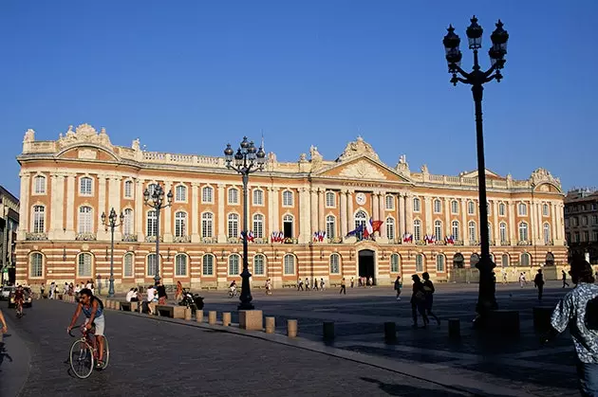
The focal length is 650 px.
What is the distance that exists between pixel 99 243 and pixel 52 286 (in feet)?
23.3

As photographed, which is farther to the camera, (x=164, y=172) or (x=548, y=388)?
(x=164, y=172)

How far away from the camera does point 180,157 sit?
2655 inches

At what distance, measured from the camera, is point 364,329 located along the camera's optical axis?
2266 cm

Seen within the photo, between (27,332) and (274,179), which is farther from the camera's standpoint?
(274,179)

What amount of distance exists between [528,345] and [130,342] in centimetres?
1157

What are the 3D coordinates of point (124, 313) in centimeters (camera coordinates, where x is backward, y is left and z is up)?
(-3538, 951, -627)

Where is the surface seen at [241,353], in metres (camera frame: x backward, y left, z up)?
(-16.72, 1.48, -4.02)

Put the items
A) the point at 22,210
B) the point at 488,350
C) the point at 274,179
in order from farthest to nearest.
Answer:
the point at 274,179, the point at 22,210, the point at 488,350

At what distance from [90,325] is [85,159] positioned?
5004 centimetres

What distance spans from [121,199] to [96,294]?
10.2m

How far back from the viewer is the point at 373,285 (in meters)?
74.9

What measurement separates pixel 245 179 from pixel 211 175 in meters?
39.0

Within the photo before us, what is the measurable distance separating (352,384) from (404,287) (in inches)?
2296

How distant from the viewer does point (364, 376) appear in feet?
41.9

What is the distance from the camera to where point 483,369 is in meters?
13.4

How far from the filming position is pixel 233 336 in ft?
69.7

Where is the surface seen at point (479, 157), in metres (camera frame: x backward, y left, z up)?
(-20.91, -5.83, 1.32)

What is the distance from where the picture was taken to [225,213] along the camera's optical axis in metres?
69.1

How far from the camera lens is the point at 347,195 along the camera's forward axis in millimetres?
74188

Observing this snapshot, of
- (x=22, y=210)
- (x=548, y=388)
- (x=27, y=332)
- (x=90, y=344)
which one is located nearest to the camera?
(x=548, y=388)

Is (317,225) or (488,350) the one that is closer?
(488,350)

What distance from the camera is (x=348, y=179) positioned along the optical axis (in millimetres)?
73938
